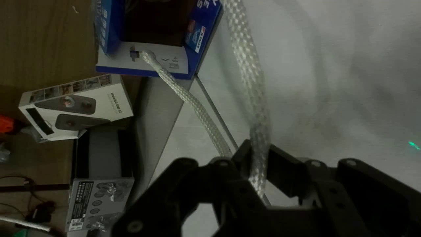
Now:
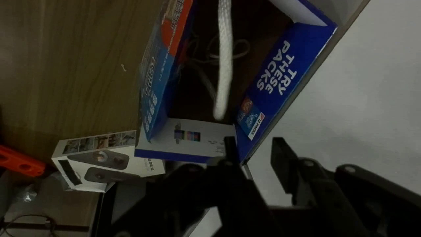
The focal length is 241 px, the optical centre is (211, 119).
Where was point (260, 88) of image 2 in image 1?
[199, 6]
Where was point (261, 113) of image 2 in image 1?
[202, 27]
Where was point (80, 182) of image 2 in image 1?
[52, 131]
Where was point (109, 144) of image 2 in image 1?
[74, 90]
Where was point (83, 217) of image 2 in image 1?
[61, 174]
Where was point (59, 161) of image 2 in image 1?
[27, 110]
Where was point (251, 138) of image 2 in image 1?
[197, 51]
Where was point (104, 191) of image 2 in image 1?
[77, 137]
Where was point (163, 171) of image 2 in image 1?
[131, 113]
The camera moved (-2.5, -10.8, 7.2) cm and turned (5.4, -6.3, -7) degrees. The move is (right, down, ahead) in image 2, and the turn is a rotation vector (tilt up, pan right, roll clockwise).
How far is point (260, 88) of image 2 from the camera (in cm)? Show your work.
In image 1: (199, 6)
Lens distortion: small
Without the rotation = (199, 6) rotated by (-5.4, 6.3, 7) degrees = (237, 33)
Disparity in y = 33 - 88 = -55 px
Pixels from centre = 33 - 119 = -86 px
Depth = (focal length × move down - pixels from centre × move ahead) / disparity = (241 × (-10.8) - (-86) × 7.2) / (-55) = (-2602.8 - (-619.2)) / (-55) = -1983.6 / (-55) = 36.1 cm
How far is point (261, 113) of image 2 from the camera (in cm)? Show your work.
In image 1: (202, 27)
Lens distortion: small
Without the rotation = (202, 27) rotated by (-5.4, 6.3, 7) degrees = (238, 53)
Disparity in y = 53 - 113 = -60 px
Pixels from centre = 53 - 119 = -66 px
Depth = (focal length × move down - pixels from centre × move ahead) / disparity = (241 × (-10.8) - (-66) × 7.2) / (-60) = (-2602.8 - (-475.2)) / (-60) = -2127.6 / (-60) = 35.5 cm
